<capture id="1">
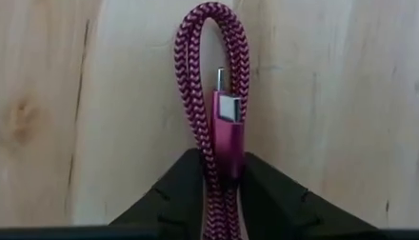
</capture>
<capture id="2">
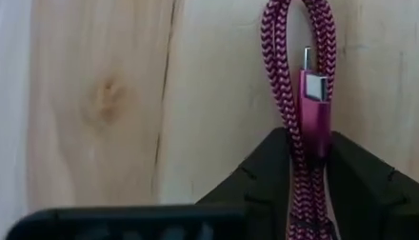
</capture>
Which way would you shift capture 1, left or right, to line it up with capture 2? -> right
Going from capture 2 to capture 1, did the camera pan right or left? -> right
